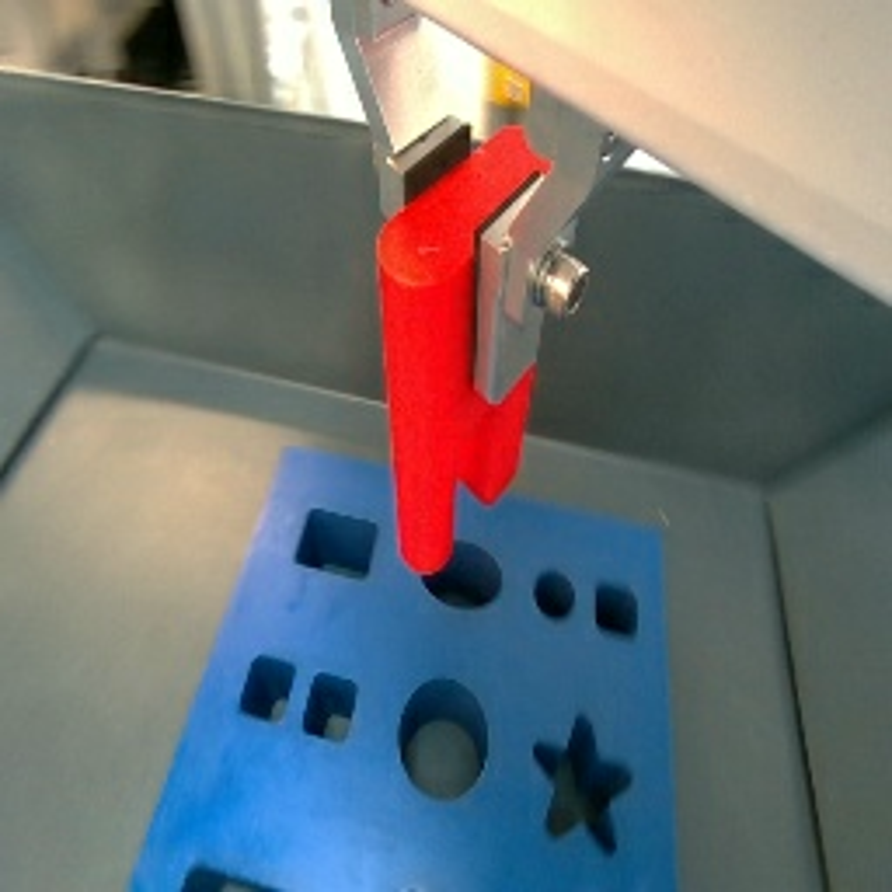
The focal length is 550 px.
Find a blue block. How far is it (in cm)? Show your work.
Position in the image: (357, 723)
Opposite edges: (207, 670), (667, 670)
Size in the image = 667 - 207 = 460 px
Real size ≈ 23.4 cm
Depth = focal length × real size / size in the image = 550 × 23.4 / 460 = 28.0 cm
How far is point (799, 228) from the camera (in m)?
0.06
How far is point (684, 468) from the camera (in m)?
0.40
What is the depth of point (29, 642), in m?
0.33
